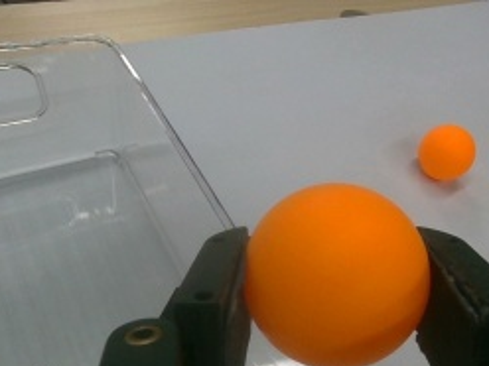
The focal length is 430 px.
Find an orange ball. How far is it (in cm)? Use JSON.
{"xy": [338, 258], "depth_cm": 7.0}
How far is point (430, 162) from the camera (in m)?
0.30
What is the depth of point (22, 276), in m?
0.21
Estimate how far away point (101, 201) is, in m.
0.24
